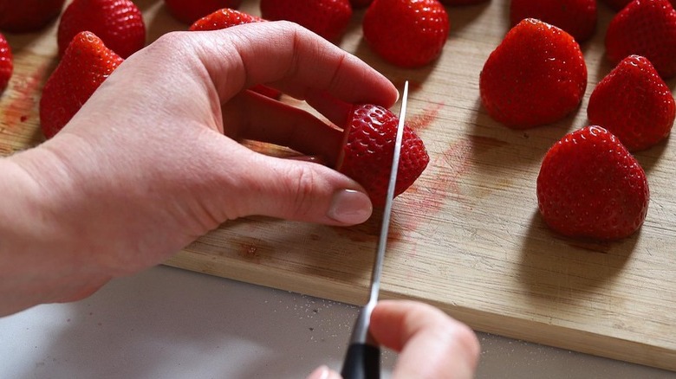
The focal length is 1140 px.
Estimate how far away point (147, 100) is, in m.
0.300
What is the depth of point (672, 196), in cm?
35.7
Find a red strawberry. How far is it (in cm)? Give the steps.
Position in the image: (592, 187)
Edge pixels: (554, 144), (633, 231)
Apparent span = √((633 - 554)² + (231 - 144)²) = 118 px
Physical span ≈ 3.5 cm
Depth = focal length · physical span / apparent span = 1140 · 3.5 / 118 = 33.8 cm
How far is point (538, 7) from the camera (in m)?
0.405
